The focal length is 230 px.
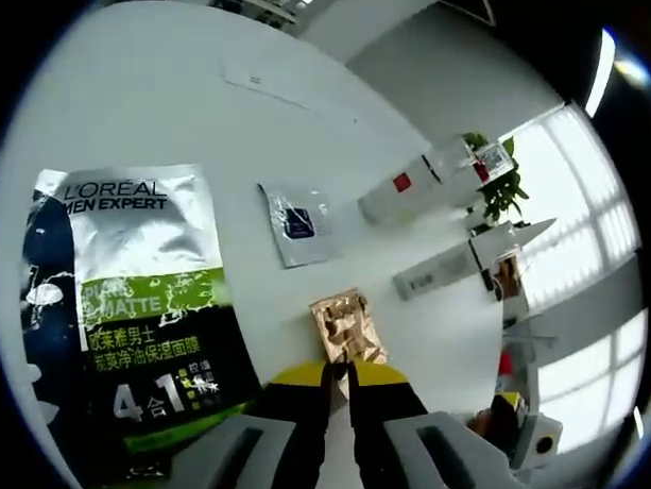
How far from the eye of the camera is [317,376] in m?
0.085

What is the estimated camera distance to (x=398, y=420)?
0.167 ft

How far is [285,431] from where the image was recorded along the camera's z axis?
49 mm

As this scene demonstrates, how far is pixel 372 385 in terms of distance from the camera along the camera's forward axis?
7.6 centimetres

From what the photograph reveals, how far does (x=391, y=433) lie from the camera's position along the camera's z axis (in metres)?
0.045

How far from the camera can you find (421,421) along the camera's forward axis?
49 mm

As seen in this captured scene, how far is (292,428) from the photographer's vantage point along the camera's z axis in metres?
0.050

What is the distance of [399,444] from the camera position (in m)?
0.040
